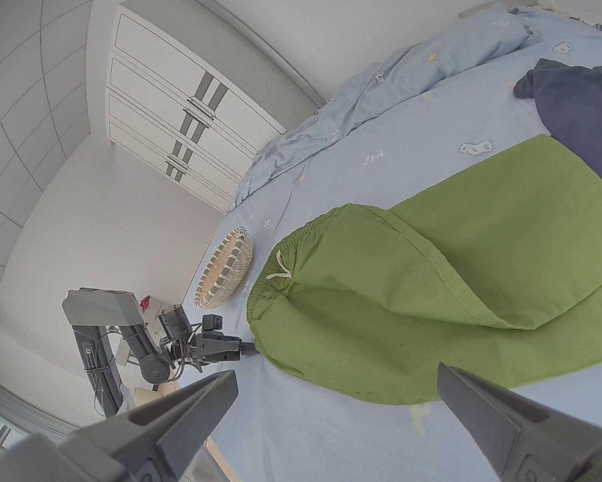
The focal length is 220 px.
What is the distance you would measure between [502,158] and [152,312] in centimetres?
352.9

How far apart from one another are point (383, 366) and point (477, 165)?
0.258 metres

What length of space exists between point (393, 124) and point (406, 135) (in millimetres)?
91

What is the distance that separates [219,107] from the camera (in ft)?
4.397

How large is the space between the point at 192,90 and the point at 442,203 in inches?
66.27

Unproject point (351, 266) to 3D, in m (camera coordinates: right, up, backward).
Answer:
(0.061, -0.030, -0.257)

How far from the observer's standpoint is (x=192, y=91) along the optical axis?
1266 millimetres

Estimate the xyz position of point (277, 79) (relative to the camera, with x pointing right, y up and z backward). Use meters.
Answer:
(-0.196, 1.171, -1.407)

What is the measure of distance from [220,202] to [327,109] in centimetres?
191.6

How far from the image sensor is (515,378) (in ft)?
0.323

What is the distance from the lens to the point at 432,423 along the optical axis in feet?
0.432

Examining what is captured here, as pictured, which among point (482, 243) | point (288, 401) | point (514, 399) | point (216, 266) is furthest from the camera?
point (216, 266)

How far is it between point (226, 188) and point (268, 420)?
2.147m

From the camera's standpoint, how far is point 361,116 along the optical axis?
1.936ft

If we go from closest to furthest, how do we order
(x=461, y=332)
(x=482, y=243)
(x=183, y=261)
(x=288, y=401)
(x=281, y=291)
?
(x=461, y=332) → (x=482, y=243) → (x=288, y=401) → (x=281, y=291) → (x=183, y=261)

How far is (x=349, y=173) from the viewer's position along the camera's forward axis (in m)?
0.494

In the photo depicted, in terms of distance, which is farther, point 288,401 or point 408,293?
point 288,401

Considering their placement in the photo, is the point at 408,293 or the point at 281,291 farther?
the point at 281,291

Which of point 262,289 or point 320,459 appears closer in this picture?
point 320,459

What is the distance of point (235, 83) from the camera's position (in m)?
1.182

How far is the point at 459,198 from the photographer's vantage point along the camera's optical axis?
205 millimetres

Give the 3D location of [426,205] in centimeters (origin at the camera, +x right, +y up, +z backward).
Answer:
(15.1, 4.7, -23.7)

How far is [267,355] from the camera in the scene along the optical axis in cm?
33.8
